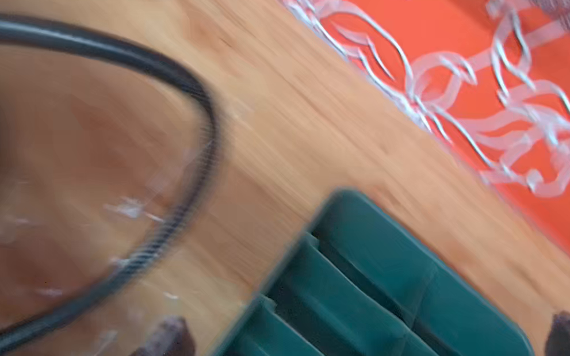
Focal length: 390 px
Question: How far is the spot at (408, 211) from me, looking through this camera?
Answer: I'd say 48.4 cm.

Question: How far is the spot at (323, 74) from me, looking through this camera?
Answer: I'd say 55.9 cm.

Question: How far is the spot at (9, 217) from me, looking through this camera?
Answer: I'd say 36.4 cm.

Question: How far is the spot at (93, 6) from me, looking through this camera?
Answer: I'd say 49.1 cm.

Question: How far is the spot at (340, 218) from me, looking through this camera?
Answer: I'd say 39.1 cm.

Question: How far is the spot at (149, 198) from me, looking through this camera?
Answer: I'd say 40.1 cm.

